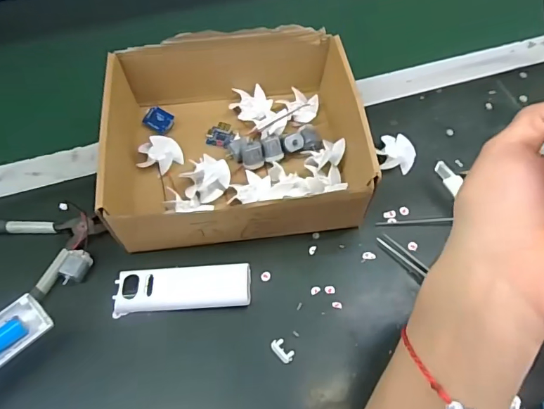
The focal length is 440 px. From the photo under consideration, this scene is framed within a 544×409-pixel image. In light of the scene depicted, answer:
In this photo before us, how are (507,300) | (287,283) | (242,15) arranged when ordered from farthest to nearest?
(242,15) → (287,283) → (507,300)

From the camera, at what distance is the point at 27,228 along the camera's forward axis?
0.381 metres

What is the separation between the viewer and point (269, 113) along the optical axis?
17.28 inches

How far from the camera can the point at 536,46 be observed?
0.505m

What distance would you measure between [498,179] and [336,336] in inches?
7.51

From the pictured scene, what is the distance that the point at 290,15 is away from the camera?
0.967m

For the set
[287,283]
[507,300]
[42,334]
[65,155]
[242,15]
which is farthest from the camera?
[242,15]

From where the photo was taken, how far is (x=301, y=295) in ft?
1.156

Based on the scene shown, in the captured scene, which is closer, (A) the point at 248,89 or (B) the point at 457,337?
(B) the point at 457,337

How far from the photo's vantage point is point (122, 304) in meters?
0.340

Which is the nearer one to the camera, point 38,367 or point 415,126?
point 38,367

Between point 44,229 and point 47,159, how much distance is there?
8.7 cm

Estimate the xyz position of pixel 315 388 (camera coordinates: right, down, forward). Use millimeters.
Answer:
(32, 134, 316)

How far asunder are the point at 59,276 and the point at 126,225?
0.246 feet

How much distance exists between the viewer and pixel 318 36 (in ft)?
1.367

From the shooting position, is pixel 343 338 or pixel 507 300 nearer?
pixel 507 300

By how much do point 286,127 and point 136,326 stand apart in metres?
0.223

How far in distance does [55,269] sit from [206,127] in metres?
0.187

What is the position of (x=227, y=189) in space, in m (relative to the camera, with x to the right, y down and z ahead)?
(-0.039, -0.014, 0.393)

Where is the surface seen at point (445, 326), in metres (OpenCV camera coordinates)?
(0.077, 0.054, 0.190)

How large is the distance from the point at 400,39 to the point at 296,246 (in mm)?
765

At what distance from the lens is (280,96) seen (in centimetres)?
45.8

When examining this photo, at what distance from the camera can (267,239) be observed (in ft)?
1.260
